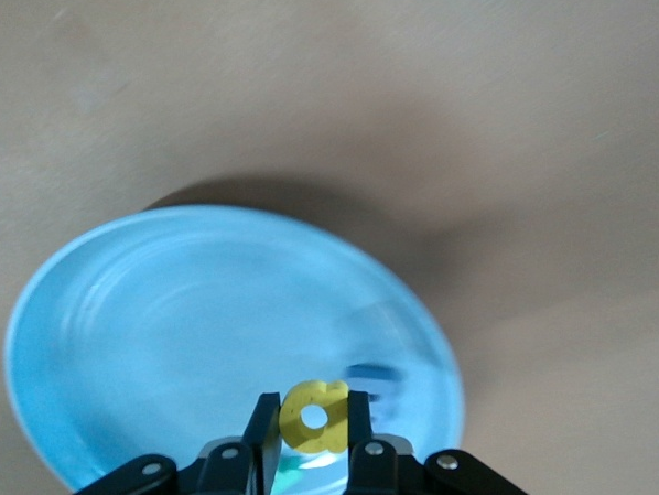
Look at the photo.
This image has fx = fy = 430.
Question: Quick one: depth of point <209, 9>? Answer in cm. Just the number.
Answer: 15

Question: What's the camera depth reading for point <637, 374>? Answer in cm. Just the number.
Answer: 19

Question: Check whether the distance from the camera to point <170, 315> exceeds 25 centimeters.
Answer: nope

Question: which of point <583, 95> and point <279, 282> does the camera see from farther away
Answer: point <279, 282>

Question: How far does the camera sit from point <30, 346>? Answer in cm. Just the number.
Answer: 19

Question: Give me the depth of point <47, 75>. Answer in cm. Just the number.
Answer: 16

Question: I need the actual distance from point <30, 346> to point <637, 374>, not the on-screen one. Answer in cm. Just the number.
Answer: 27

